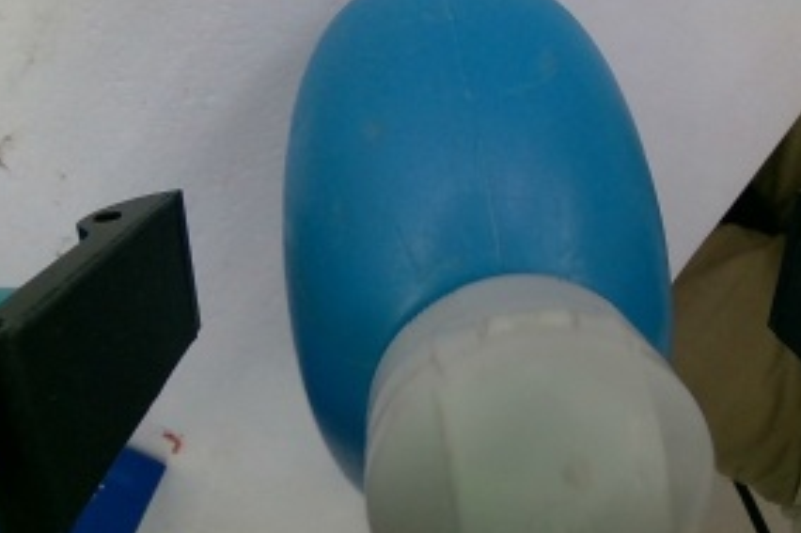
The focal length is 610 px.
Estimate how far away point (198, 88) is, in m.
0.225
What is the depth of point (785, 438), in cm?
40.8
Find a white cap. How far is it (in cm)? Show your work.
Position in the image: (540, 438)
Endpoints: (370, 407), (695, 407)
Apparent span = 695 - 370 = 325 px
True span ≈ 2.7 cm
Depth = focal length · true span / apparent span = 610 · 2.7 / 325 = 5.1 cm
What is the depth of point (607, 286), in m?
0.072
